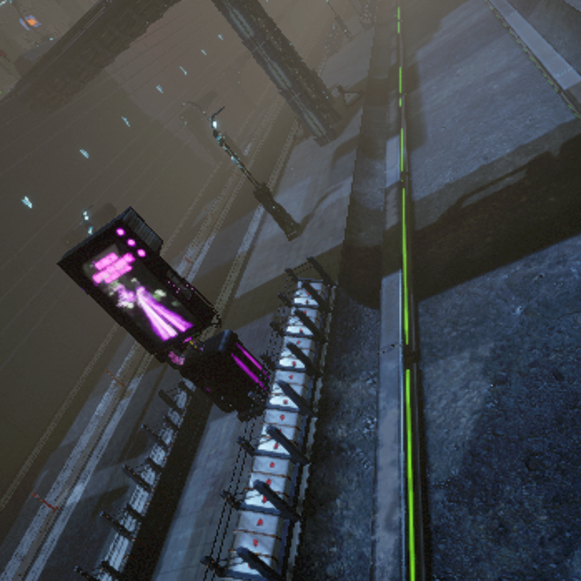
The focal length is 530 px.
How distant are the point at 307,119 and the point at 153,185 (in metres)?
13.2

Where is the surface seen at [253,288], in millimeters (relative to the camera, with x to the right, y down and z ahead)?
(-1383, -163, 19864)

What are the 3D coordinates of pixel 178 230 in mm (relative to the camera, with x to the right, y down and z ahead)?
(-7252, -4024, 34085)

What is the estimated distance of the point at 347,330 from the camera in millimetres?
14956

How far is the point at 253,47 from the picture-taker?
24.7 meters

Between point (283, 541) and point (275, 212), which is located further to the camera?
point (275, 212)

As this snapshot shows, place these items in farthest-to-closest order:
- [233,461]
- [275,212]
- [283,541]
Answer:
1. [275,212]
2. [233,461]
3. [283,541]

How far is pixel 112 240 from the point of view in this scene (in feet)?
37.1

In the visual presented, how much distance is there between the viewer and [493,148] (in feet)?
60.4

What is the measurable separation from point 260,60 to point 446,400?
19.5 metres

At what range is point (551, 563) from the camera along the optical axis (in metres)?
8.54

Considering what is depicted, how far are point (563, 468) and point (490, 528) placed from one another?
1.58 meters

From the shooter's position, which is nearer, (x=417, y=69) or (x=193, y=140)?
(x=417, y=69)

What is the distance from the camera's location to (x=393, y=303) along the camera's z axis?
14339 mm

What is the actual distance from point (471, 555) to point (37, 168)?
26858mm

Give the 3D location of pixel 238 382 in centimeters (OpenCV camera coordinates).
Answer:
(-127, 214, 1322)

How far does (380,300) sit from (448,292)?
182cm

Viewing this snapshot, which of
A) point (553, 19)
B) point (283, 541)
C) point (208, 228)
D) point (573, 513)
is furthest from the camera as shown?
point (208, 228)

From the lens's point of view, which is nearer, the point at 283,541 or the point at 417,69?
the point at 283,541

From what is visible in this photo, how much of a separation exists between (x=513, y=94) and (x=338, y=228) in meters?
9.14

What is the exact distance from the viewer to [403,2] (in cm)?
5022

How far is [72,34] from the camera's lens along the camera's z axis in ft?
83.7

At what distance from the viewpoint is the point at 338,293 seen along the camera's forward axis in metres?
16.0
